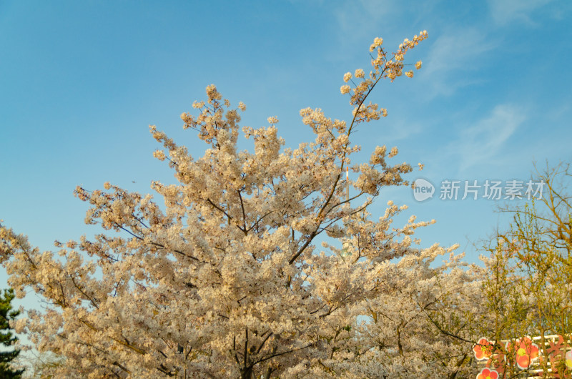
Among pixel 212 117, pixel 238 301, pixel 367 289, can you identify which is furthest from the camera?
pixel 212 117

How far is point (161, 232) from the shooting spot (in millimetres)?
7652

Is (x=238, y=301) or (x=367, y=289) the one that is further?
(x=367, y=289)

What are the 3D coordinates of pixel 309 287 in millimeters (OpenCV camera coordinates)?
(552, 2317, 8938)

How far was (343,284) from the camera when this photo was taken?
23.0 feet

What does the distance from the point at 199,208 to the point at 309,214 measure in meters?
2.72

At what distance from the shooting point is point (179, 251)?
7730 millimetres

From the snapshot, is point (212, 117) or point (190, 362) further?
point (212, 117)

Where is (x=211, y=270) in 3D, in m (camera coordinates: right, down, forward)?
(-1.21, 1.32, 6.10)

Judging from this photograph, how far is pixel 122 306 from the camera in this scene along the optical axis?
19.9 ft

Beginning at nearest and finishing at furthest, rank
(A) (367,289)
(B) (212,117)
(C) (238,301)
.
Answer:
1. (C) (238,301)
2. (A) (367,289)
3. (B) (212,117)

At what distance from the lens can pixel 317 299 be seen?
27.5 ft

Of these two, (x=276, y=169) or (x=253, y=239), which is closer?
(x=253, y=239)

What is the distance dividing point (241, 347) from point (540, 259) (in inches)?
268

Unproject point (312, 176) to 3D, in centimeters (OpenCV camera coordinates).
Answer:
(60, -28, 848)

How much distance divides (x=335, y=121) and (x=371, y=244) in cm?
383

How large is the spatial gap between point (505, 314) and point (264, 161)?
24.4ft

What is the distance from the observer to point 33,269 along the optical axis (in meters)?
6.40

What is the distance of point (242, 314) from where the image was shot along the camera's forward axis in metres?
5.94

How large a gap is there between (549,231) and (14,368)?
12.3 metres

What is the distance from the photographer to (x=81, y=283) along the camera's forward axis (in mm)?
6602

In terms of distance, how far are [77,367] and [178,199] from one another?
4709 millimetres

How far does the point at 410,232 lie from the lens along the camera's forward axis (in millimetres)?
14172
